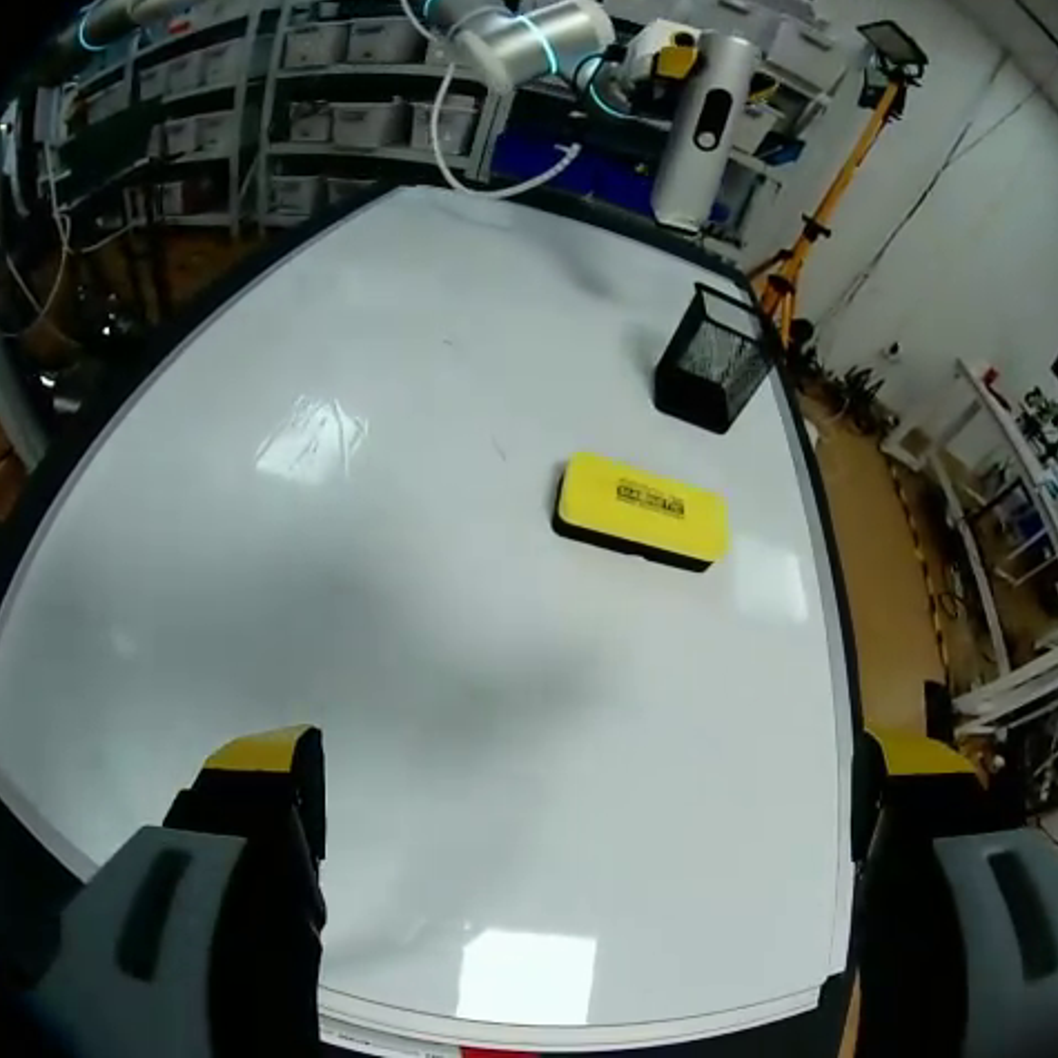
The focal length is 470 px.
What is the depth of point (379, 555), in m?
0.240
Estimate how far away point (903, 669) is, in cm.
141.6
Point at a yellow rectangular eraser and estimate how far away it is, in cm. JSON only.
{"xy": [618, 506], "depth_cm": 28.2}
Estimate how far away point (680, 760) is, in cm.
22.9
